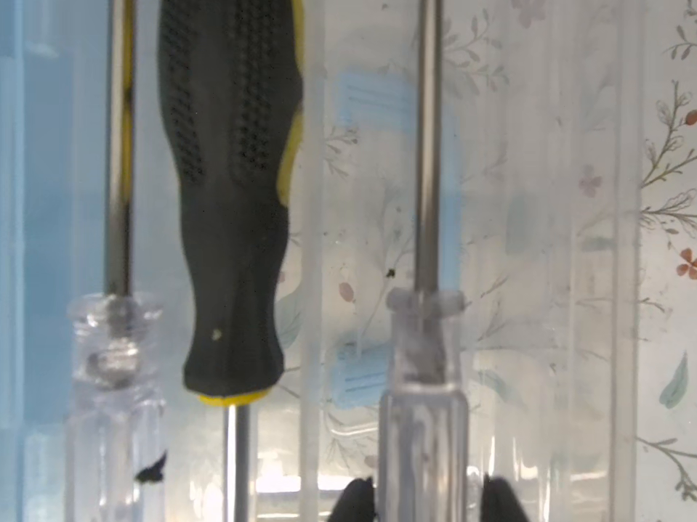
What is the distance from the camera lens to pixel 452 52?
0.21m

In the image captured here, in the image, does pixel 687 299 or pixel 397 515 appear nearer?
pixel 397 515

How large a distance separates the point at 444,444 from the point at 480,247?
13.7cm

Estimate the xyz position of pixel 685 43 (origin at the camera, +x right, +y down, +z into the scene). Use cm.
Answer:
(15.7, -9.5, 20.0)

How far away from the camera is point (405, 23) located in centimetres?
20.7

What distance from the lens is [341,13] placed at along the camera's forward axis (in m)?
0.21

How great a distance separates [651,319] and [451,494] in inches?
6.91

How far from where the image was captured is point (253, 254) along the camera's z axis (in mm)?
92

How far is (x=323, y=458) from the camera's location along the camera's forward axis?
224 millimetres

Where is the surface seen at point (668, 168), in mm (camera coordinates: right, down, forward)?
(150, -40, 205)

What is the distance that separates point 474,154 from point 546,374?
0.329 feet

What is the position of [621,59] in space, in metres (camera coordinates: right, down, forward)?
(0.125, -0.087, 0.203)

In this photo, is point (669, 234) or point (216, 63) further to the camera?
point (669, 234)

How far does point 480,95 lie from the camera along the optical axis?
20.8 centimetres

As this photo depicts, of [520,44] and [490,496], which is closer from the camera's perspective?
[490,496]

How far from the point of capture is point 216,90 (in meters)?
0.08

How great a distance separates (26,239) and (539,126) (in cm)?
21.8

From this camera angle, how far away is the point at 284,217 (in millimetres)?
94

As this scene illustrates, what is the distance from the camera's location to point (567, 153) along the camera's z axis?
20.7 centimetres

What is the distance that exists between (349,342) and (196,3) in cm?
15.7

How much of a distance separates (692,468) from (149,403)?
0.788ft
